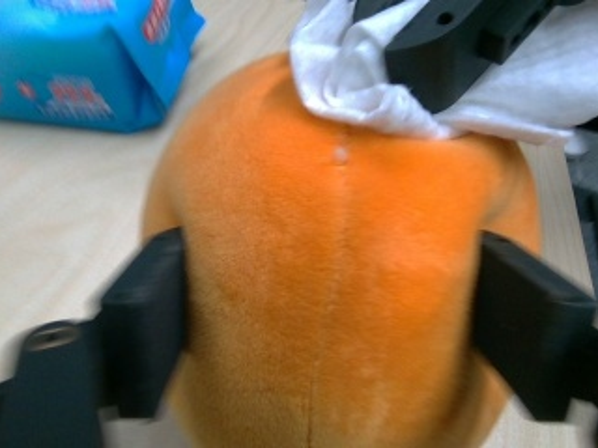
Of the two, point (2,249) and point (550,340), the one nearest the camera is point (550,340).
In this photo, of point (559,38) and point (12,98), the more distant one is point (12,98).
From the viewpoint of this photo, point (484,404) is 8.6 cm away.
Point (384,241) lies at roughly 8.0 cm from the camera.
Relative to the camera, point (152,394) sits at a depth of 6.7 cm.
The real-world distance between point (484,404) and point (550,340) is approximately 2.8 cm.
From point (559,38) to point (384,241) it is 6.2 cm.
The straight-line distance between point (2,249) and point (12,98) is 8.7 cm.
